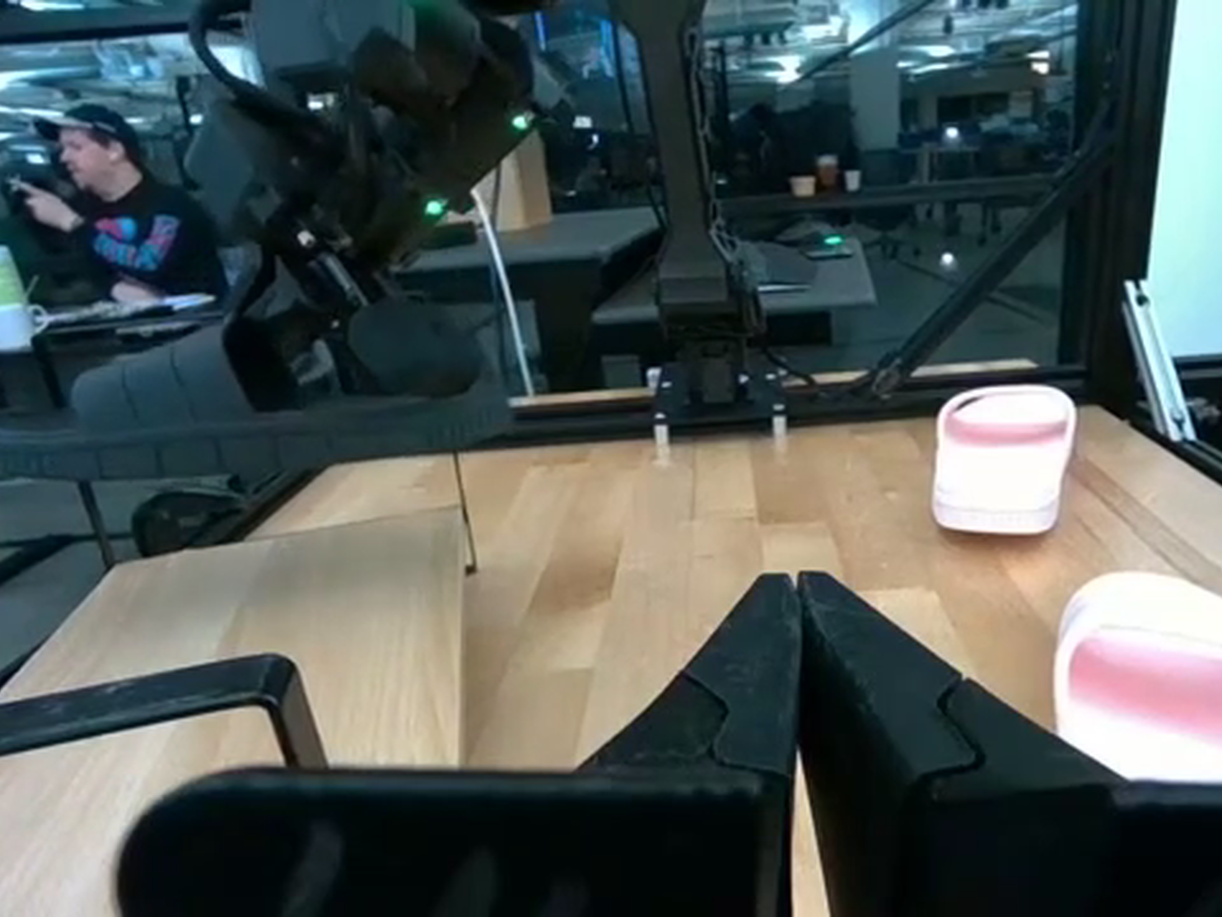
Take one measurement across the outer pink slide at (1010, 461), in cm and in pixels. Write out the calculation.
True span ≈ 8.7 cm
Opposite edges: (938, 461), (1067, 461)
Span in pixels = 1067 − 938 = 129 px
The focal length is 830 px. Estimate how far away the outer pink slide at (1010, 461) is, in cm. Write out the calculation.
Depth = focal length × true span / span in pixels = 830 × 8.7 / 129 = 56.0 cm
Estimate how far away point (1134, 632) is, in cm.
31.7
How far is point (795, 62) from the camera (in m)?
2.301
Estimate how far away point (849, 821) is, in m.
0.076
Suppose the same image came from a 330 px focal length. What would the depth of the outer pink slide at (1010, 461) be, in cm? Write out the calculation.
Depth = focal length × true span / span in pixels = 330 × 8.7 / 129 = 22.3 cm
